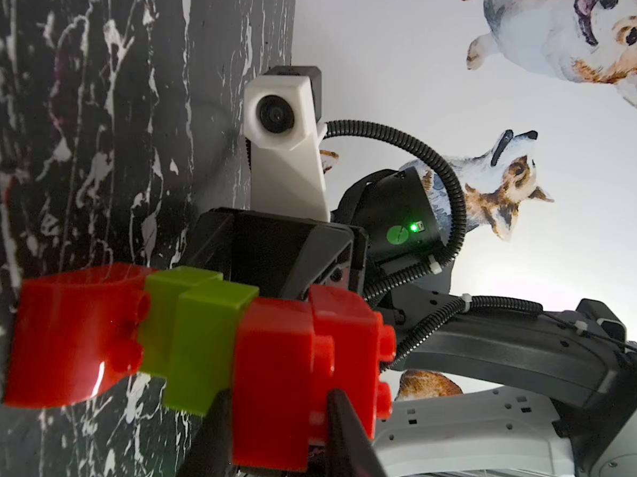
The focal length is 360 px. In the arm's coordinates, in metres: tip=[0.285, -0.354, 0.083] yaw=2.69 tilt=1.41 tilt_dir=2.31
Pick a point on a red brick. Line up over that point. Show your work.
Red brick: at (278, 369)
Spot straight below the gripper: (93, 371)
Offset right in the image ≈ 0.005 m
Offset up in the image ≈ 0.013 m
Image right, in the arm's axes = (cos(yaw), sin(yaw)) = (cos(2.69), sin(2.69)) = (-0.900, 0.436)
Image up, in the arm's axes = (-sin(yaw), cos(yaw)) = (-0.436, -0.900)
Move = offset right · image right + offset up · image up = 0.005 · (-0.900, 0.436) + 0.013 · (-0.436, -0.900) = (-0.010, -0.010) m
Target = tip + move = (0.285, -0.354) + (-0.010, -0.010) = (0.275, -0.364) m
Distance to move = √((-0.010)² + (-0.010)²) = 0.014 m
Already lined up (within 0.02 m)? 0.014 < 0.02, so yes
